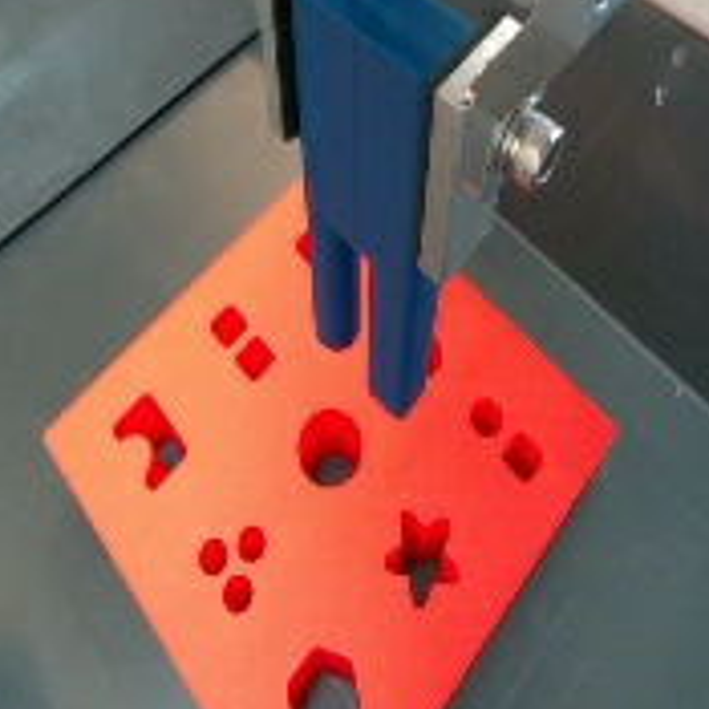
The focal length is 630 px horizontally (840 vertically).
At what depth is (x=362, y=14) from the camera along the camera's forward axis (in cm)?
11.6

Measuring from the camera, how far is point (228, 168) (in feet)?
1.635

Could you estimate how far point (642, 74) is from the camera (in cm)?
34.9

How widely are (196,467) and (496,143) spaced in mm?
277

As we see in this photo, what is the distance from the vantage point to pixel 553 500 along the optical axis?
340mm

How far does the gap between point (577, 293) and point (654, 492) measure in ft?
0.371

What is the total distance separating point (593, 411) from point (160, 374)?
9.85 inches

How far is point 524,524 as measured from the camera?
33.5cm

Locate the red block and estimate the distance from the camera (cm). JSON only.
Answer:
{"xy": [342, 512], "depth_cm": 34.0}

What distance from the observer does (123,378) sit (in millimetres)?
372

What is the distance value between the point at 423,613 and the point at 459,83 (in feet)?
0.820

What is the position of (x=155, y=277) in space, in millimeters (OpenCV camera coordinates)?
(-146, -43, 460)

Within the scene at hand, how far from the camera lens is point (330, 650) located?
314 mm

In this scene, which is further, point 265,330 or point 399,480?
point 265,330

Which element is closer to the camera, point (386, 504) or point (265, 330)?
point (386, 504)

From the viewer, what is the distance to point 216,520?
33.9 centimetres

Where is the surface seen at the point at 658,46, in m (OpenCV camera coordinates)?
(0.164, -0.125, 0.336)

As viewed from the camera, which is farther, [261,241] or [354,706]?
[261,241]
